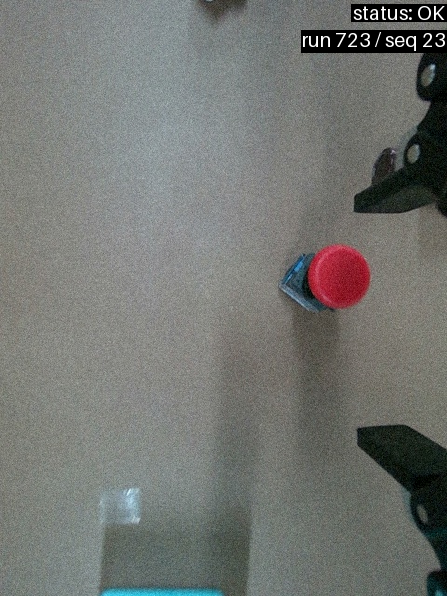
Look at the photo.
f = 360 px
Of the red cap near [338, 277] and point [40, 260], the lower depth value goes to the red cap near [338, 277].
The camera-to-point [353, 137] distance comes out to 302 mm.
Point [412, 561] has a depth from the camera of 289 mm.
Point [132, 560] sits 270 mm from the camera.
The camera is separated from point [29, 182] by 277 mm.
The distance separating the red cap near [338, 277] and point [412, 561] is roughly 250 mm.
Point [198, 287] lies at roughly 285 mm from the camera.
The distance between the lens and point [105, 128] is 284 mm.
